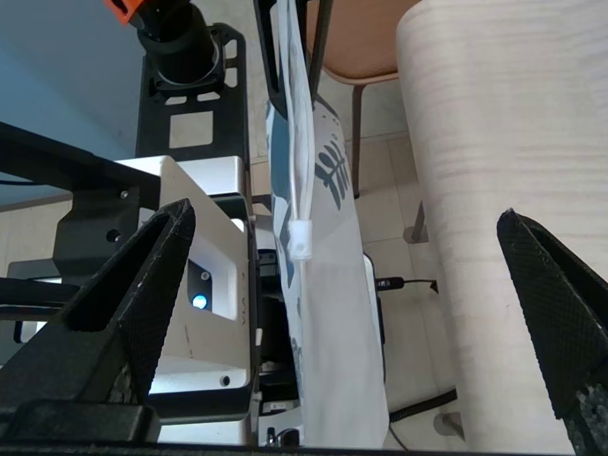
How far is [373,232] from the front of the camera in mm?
1167

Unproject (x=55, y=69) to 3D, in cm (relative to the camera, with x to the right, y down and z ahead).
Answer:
(-53.9, -34.4, 89.4)

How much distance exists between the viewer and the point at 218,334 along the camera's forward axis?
1.241 feet

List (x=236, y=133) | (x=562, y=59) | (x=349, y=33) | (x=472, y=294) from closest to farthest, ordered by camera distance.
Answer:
1. (x=472, y=294)
2. (x=562, y=59)
3. (x=236, y=133)
4. (x=349, y=33)

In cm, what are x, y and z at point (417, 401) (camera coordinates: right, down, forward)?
(26.6, 40.6, 94.5)

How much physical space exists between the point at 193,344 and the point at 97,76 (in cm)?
85.5

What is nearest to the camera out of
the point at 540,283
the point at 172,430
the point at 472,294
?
the point at 540,283

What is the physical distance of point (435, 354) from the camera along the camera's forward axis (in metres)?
0.974

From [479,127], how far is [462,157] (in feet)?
0.103

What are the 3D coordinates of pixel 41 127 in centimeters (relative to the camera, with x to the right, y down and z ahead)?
(-65.1, -24.9, 102.3)

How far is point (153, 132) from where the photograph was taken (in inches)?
23.39

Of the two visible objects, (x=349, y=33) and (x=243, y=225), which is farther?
(x=349, y=33)

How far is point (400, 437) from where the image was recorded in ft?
3.040

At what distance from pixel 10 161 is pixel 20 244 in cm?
148.3

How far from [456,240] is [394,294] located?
77.5 cm

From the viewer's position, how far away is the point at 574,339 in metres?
0.081

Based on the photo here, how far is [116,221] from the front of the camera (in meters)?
0.254

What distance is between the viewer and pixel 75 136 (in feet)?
3.518

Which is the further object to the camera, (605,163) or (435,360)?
(435,360)

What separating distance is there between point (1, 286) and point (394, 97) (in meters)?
1.276

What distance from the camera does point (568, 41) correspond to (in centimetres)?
34.9

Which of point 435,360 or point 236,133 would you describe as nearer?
point 236,133

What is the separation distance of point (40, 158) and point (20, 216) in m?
1.543
